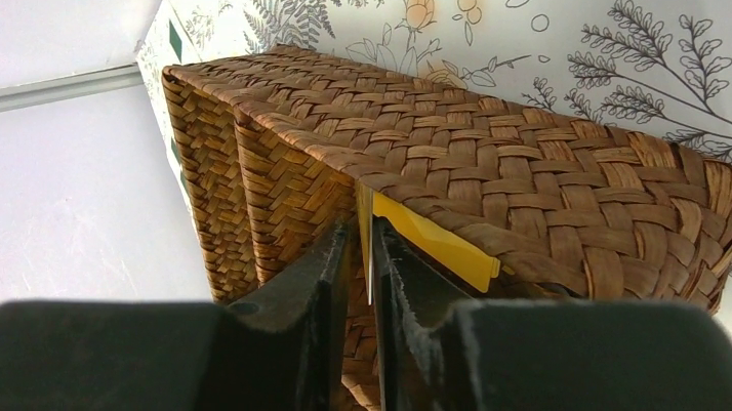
0.02m forward along the gripper axis — would that still leave it short of the flowery table cover near 610,21?
yes
Relative to my fingertips, how far to the side is the flowery table cover near 610,21?
right 0.074m
